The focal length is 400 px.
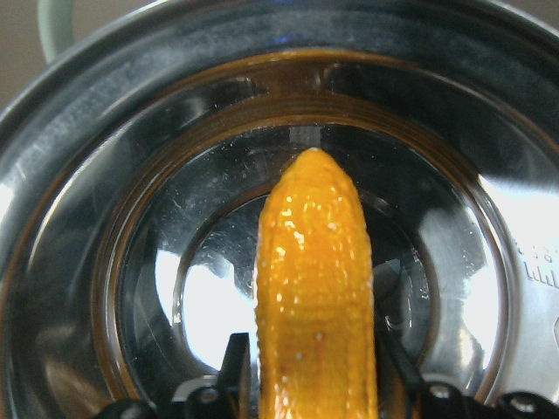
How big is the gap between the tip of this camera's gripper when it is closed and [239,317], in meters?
0.048

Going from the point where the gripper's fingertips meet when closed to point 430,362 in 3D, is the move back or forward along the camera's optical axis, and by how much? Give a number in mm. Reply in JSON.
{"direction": "forward", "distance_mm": 34}

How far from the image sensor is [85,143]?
5.36 inches

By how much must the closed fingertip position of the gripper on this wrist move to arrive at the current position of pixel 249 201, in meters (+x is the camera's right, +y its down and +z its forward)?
(-0.027, -0.063, 0.029)

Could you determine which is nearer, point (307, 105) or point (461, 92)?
point (461, 92)

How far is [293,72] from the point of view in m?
0.155

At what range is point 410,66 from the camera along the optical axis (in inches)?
5.60

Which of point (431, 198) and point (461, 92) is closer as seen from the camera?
point (461, 92)

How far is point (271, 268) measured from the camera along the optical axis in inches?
5.63

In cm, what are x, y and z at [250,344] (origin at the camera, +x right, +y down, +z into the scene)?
(-1.4, 5.6, 16.3)

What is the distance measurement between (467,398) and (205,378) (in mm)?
74

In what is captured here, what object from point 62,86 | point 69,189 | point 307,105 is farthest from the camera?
point 307,105

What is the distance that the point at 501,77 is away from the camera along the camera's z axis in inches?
5.16

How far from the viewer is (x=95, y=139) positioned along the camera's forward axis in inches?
5.43

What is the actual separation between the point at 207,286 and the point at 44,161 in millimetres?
89

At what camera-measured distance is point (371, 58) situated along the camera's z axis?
0.469 feet

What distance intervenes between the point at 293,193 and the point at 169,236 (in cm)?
6.6

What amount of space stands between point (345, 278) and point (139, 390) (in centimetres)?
11.4

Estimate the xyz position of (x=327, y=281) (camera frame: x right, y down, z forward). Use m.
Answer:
(0.015, 0.026, 0.139)

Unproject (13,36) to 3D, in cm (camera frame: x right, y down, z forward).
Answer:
(-16.0, -10.1, 23.6)

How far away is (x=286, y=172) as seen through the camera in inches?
6.18

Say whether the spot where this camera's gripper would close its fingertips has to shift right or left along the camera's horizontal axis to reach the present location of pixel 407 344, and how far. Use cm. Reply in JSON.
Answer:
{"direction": "right", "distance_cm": 5.0}

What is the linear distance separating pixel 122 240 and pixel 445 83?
14.3cm

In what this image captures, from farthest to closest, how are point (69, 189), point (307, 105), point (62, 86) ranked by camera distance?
point (307, 105), point (69, 189), point (62, 86)

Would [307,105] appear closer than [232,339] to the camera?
No

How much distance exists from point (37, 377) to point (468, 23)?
0.195 meters

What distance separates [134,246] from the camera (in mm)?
175
